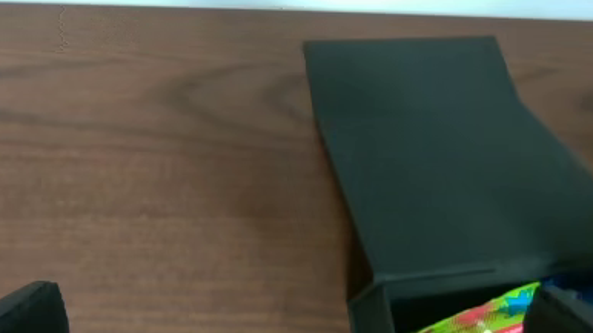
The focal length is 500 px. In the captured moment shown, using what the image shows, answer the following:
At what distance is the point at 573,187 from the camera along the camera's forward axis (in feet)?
1.244

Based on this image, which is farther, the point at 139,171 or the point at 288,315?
the point at 139,171

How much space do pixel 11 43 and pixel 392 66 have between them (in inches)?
13.66

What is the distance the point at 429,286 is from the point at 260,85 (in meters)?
0.227

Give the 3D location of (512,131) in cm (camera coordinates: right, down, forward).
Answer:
(18.7, -3.1, 43.2)

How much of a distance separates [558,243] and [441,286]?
0.085 m

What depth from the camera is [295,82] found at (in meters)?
0.453

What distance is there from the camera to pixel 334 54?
0.468 meters

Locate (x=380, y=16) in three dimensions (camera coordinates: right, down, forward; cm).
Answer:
(8.5, -15.4, 50.2)

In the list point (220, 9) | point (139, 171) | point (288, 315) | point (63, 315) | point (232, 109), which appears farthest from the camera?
point (220, 9)

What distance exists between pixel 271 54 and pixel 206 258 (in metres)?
0.198

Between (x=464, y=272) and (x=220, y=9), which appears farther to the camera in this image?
(x=220, y=9)

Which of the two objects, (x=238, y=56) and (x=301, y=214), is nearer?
(x=301, y=214)

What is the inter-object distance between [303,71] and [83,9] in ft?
0.705

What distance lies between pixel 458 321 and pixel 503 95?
0.226 m

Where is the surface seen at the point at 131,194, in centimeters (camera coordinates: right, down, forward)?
(-13.0, 2.1, 39.1)

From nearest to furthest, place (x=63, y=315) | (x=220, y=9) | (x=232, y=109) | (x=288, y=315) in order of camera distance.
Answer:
(x=63, y=315)
(x=288, y=315)
(x=232, y=109)
(x=220, y=9)

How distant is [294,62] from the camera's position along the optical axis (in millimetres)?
463

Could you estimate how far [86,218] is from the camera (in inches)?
14.92

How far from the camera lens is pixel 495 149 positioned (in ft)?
1.347

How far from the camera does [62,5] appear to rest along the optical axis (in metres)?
0.457

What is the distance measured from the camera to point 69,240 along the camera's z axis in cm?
37.1

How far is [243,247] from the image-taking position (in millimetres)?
385
